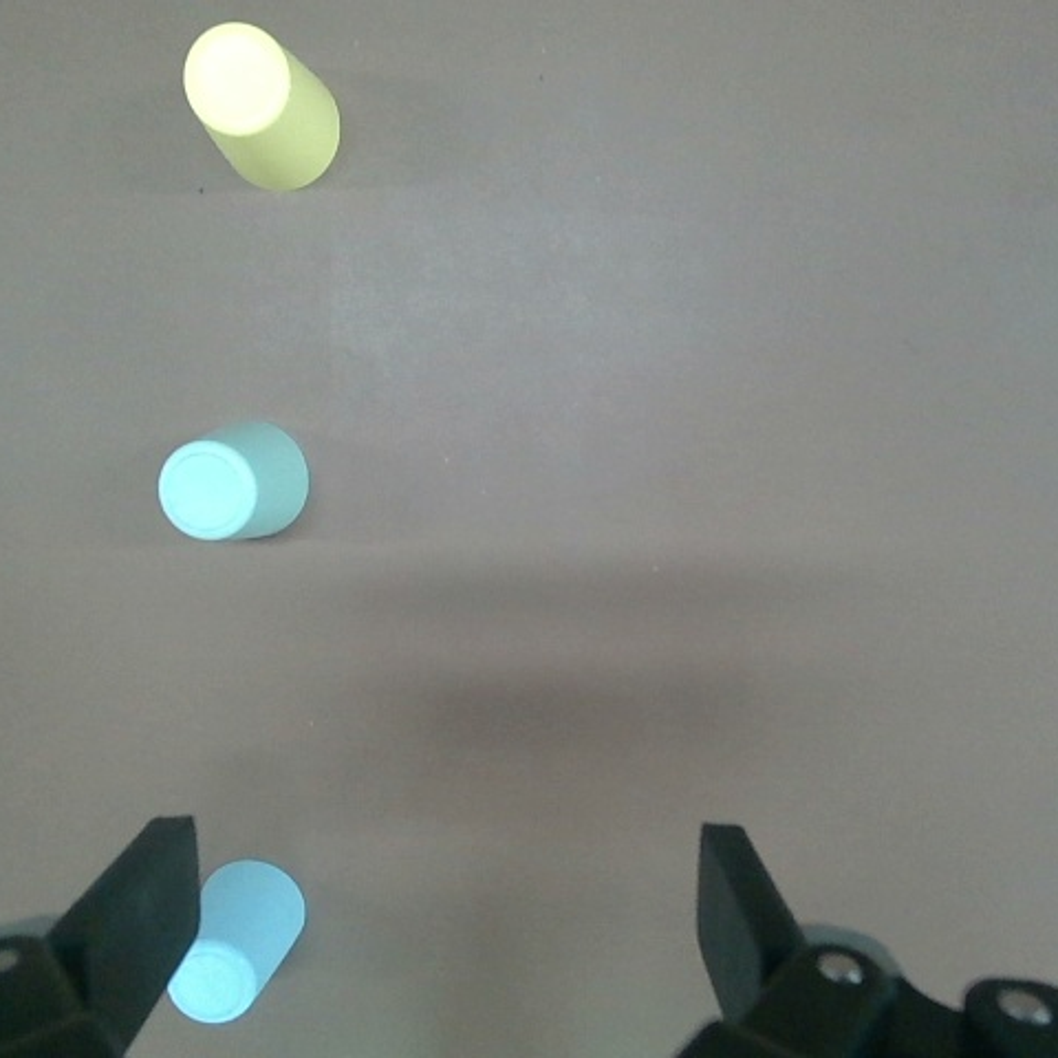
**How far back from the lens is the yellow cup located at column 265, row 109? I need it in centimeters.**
44.9 cm.

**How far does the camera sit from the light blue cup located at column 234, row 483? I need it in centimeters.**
47.8 cm.

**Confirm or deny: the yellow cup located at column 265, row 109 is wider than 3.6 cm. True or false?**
True.

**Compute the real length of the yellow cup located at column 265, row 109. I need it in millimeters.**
98 mm.

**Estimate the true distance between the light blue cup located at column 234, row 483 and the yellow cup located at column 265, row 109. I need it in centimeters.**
20.1 cm.

